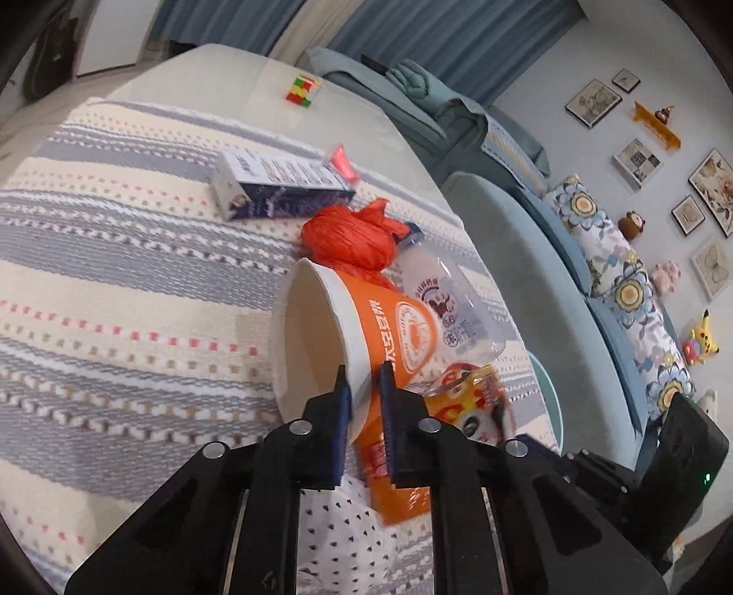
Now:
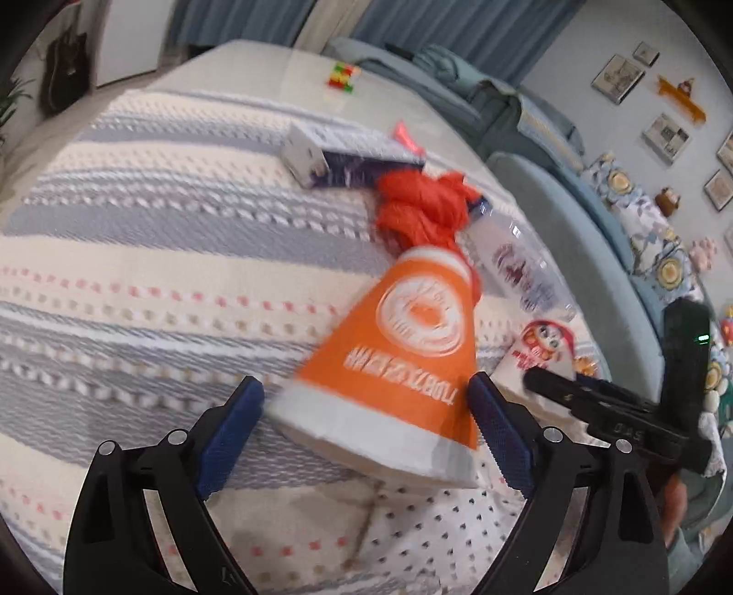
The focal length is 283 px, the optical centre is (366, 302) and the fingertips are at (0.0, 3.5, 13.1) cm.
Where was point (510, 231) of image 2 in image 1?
[438, 264]
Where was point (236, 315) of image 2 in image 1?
[147, 350]
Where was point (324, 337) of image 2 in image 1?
[224, 375]
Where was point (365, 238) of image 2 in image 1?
[279, 273]
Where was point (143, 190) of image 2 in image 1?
[79, 217]
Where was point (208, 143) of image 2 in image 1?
[147, 165]
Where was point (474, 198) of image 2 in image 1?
[400, 231]
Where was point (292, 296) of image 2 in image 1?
[199, 333]
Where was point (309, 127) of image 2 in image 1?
[235, 156]
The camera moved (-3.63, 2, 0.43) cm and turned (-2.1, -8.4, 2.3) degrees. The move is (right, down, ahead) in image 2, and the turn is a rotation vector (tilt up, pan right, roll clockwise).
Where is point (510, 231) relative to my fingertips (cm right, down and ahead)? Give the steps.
Match in image 1: (438, 264)
Lens distortion: too large to triangulate
Depth by eye ≈ 23.9 cm
Right of the camera ≈ 13.8 cm
Down from the camera ≈ -6.8 cm
From the fingertips = (right, down, depth) - fingertips = (13.8, -6.8, 23.9) - (0.0, 3.5, 13.1) = (13.8, -10.3, 10.8) cm
Is that point where the fingertips would close? no
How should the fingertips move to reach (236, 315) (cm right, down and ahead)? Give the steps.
Match in image 1: (147, 350)
Lens distortion: too large to triangulate
Depth by eye ≈ 13.5 cm
Right of the camera ≈ -6.7 cm
Down from the camera ≈ 0.7 cm
From the fingertips = (right, down, depth) - fingertips = (-6.7, 0.7, 13.5) - (0.0, 3.5, 13.1) = (-6.7, -2.8, 0.4) cm
Is that point where the fingertips would close? no
